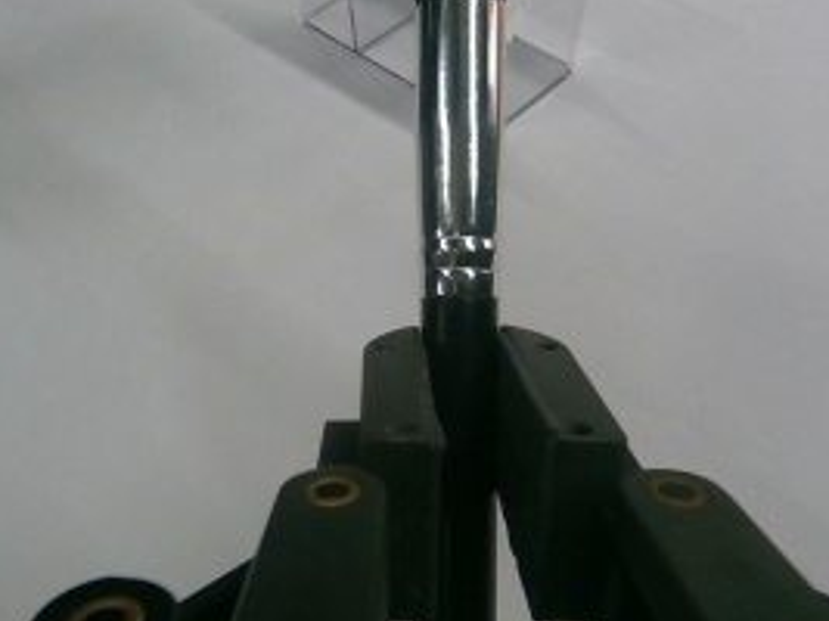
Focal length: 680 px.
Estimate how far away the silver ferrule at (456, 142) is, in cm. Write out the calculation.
Actual span: about 1.1 cm
Opposite edges: (420, 142), (498, 142)
Apparent span = 498 - 420 = 78 px
Distance = focal length * actual span / apparent span = 680 * 1.1 / 78 = 9.6 cm
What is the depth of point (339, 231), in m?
0.263
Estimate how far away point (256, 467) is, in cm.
21.5
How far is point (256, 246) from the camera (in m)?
0.262
